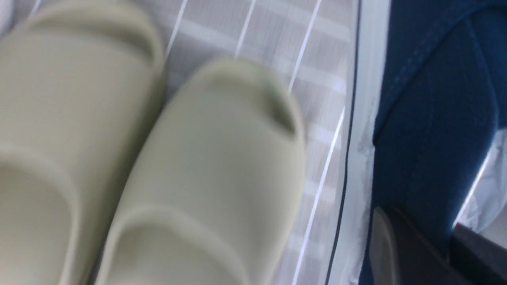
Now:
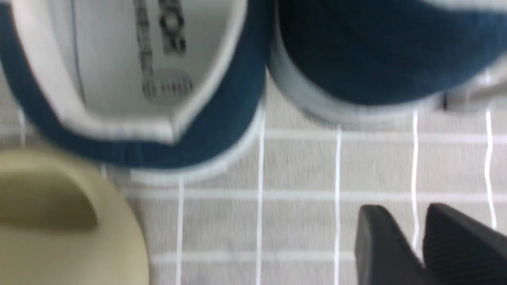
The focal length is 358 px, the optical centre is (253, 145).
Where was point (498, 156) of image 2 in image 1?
out of view
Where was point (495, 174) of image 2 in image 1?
out of view
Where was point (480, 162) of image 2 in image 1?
out of view
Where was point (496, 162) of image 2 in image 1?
out of view
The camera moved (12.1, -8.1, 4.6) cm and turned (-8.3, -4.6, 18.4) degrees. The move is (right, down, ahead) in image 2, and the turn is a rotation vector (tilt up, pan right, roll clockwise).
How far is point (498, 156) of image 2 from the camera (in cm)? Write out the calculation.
In image 1: out of view, so can't triangulate
Estimated depth: about 20.5 cm
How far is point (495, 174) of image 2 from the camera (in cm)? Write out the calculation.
In image 1: out of view, so can't triangulate
Estimated depth: about 20.4 cm
